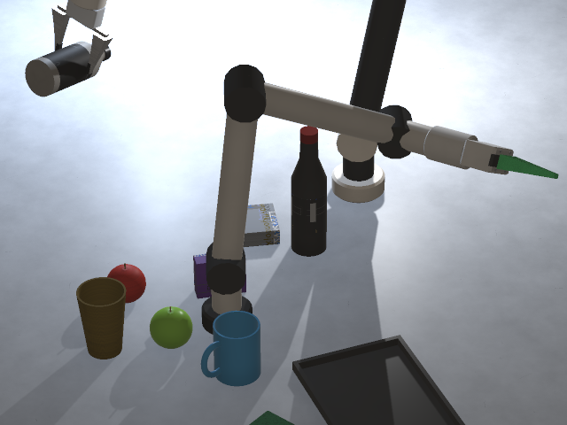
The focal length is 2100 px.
Determine the distance from the box near (x=261, y=226) to pixel (x=383, y=72). (in metres) Tell me briefly.
Looks like 0.33 m.

Give an estimate of the distance between the bottle near (x=61, y=68) and the cup near (x=102, y=315). (in metres) Tell me briefly.
~0.52 m

In the actual world, pixel (x=158, y=275) is how far from pixel (x=525, y=350)? (in metres) Tell me briefly.
Roughly 0.63 m in a straight line.

how far away is pixel (x=151, y=8) from pixel (x=219, y=262)
(in metres) Answer in a sentence.
I'd say 1.11 m.

Depth of the cup near (x=102, y=315) from the viewer? (in metres) Answer in a sentence.
It's roughly 3.24 m from the lens.

